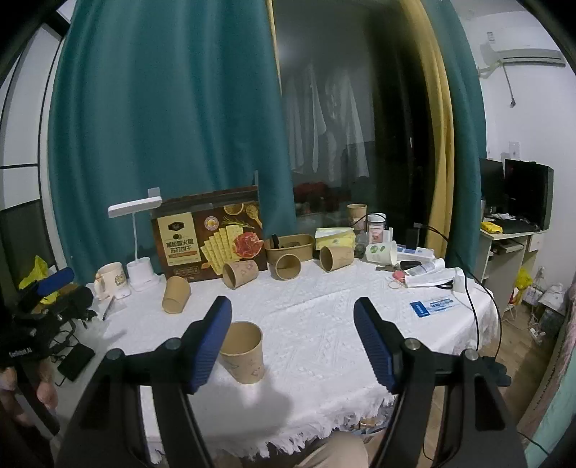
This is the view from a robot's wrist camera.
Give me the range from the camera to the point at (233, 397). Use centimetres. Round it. 26cm
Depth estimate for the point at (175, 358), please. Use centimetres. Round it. 6cm
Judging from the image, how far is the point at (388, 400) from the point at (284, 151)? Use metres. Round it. 0.70m
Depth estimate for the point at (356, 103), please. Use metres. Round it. 1.27m
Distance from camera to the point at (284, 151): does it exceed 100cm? no
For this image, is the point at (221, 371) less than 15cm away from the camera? no
